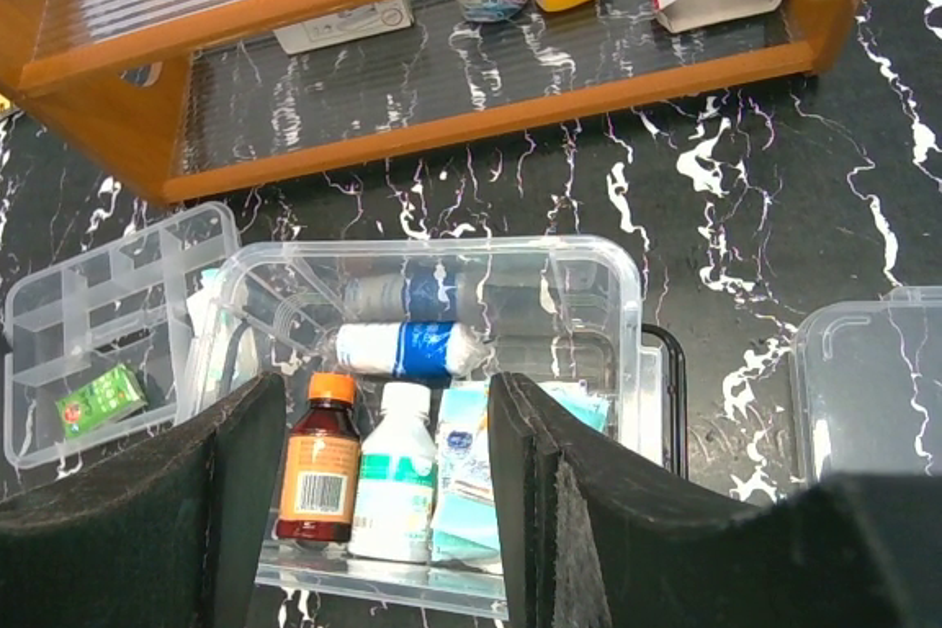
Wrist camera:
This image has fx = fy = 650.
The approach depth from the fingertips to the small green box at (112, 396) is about 6.5 in.
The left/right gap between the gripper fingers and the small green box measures 8.2 in left.
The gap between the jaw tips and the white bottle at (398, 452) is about 8.8 in.
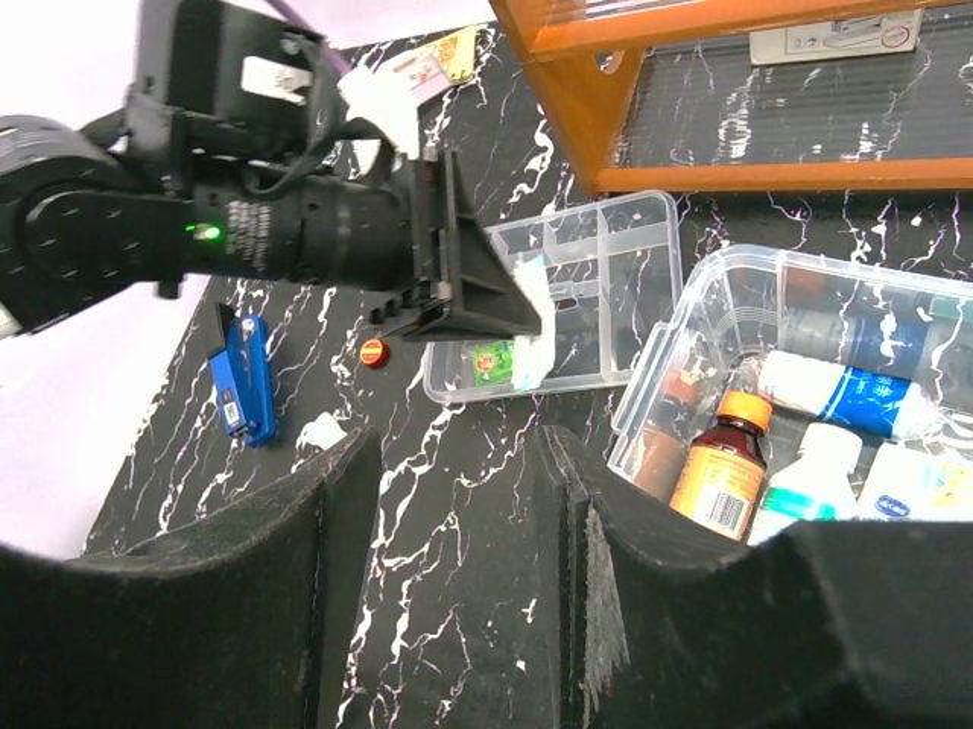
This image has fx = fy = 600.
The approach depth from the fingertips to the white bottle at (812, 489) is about 2.6 in.
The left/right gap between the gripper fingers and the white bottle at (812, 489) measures 7.2 in right.
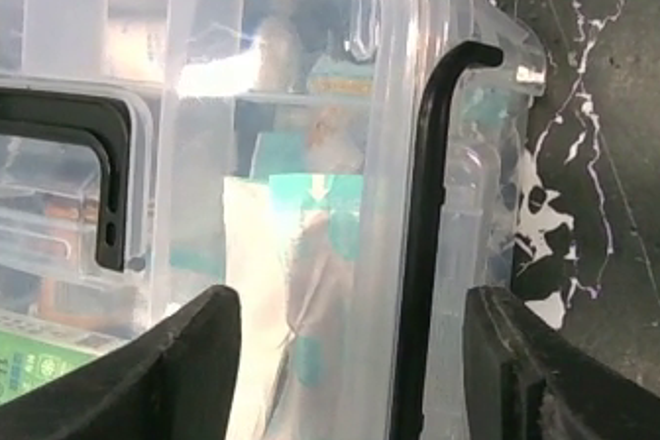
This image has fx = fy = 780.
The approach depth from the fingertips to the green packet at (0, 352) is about 0.9 in.
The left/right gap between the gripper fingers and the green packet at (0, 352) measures 3.8 in left.
